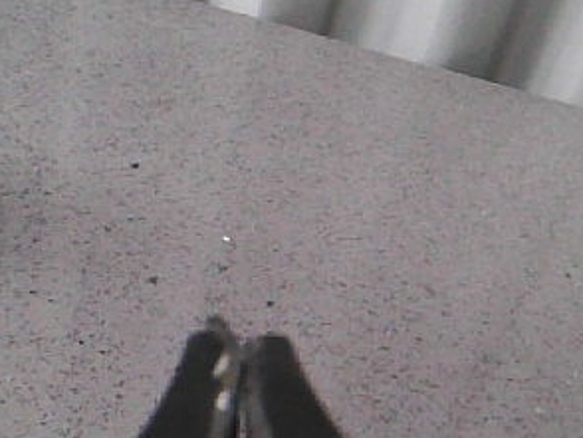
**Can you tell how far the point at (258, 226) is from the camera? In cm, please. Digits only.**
53.3

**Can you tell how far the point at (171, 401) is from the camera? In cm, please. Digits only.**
9.6

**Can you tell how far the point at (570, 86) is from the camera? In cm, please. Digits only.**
71.2

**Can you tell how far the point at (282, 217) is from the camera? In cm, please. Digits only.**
54.5

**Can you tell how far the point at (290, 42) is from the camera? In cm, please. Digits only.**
69.5

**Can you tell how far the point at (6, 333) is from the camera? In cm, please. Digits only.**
44.0

